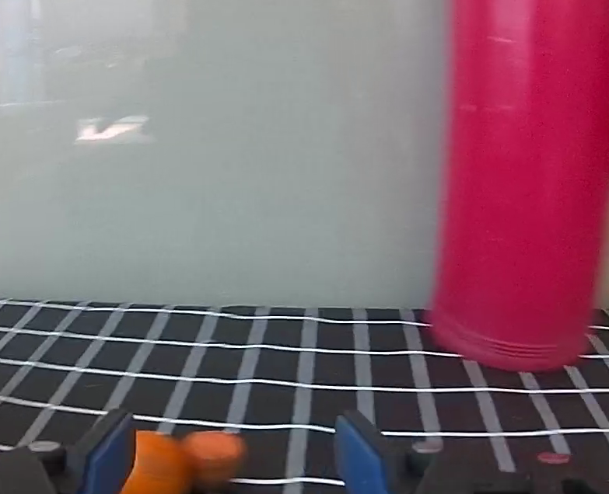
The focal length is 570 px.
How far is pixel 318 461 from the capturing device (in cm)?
28.3

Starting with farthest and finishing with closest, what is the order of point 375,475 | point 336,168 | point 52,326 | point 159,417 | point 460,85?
1. point 336,168
2. point 52,326
3. point 460,85
4. point 159,417
5. point 375,475

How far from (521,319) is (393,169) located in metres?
0.158

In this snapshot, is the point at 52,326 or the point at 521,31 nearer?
the point at 521,31

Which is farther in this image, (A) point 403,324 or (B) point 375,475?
(A) point 403,324

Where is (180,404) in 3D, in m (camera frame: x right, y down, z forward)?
(-0.073, 0.093, 0.328)

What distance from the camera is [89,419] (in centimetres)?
30.8

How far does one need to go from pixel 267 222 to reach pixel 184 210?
0.070m

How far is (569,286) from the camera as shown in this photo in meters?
0.359

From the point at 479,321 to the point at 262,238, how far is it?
7.51 inches

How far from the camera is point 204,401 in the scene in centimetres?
33.1

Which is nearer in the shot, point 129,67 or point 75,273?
point 129,67

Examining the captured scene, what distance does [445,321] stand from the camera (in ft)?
1.329

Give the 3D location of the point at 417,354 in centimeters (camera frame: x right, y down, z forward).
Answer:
(7.9, 7.3, 39.1)

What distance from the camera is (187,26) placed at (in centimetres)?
42.6

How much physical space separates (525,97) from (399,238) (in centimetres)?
17.4

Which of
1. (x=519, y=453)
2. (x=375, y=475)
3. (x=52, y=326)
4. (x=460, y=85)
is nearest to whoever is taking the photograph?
(x=375, y=475)

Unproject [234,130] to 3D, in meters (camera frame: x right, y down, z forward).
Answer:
(-0.054, -0.093, 0.451)

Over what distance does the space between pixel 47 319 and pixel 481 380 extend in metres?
0.327

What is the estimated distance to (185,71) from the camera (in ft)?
1.435

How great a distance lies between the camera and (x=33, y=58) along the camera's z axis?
434mm

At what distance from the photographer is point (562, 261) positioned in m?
0.354

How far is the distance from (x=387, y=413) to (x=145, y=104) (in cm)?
30.1
